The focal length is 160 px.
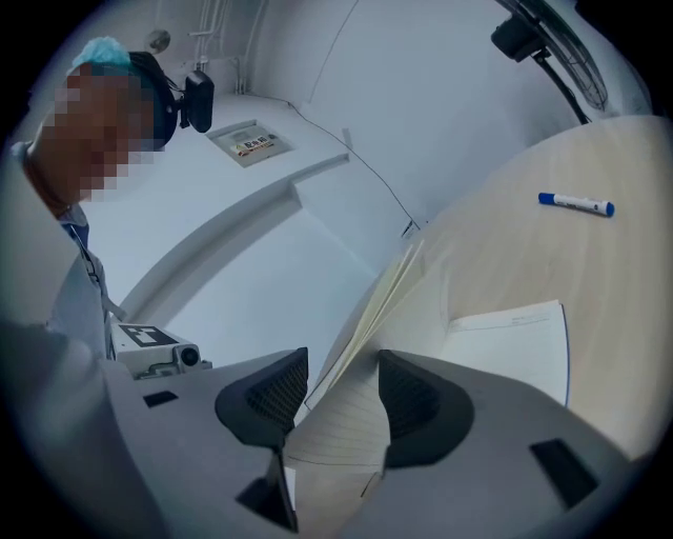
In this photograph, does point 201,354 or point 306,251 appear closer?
point 201,354

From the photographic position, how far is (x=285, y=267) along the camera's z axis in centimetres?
84.1

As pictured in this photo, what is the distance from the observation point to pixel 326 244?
0.998m

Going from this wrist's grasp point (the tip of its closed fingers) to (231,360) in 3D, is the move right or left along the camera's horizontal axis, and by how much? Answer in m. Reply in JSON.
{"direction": "left", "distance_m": 0.483}

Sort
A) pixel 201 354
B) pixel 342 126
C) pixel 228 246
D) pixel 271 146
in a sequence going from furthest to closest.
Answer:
pixel 342 126 > pixel 271 146 > pixel 228 246 > pixel 201 354

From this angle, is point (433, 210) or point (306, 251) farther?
point (433, 210)

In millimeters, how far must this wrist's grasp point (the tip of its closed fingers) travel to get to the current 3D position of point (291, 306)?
735

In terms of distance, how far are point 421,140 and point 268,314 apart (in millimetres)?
1518

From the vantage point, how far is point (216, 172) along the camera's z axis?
0.670 metres

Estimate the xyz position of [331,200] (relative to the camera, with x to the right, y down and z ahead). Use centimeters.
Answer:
(-5.8, -45.7, 100.2)

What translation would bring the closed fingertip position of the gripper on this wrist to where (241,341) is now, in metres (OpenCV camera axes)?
(-0.450, 0.279, 0.521)

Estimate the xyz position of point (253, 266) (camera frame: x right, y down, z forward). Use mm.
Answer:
(-453, -14, 771)

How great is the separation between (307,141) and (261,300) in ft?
4.000

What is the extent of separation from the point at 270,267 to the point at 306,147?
0.939 metres

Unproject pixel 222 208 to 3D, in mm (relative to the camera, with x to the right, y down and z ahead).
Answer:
(-560, -287, 626)

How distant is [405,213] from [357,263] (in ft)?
2.196

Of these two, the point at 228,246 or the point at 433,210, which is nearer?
the point at 228,246

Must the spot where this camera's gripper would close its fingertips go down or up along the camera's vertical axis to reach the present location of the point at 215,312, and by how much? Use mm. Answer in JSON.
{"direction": "down", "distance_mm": 147}

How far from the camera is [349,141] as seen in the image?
1177mm

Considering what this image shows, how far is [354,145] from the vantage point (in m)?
1.188

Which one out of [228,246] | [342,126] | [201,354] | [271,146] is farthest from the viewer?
[342,126]

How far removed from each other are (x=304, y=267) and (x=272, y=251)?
200 mm

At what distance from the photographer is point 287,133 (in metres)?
1.007

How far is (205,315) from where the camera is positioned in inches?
23.37

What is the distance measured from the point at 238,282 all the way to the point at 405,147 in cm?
146.0

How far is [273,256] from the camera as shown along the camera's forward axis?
0.833 meters

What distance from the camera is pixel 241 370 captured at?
6.4 cm
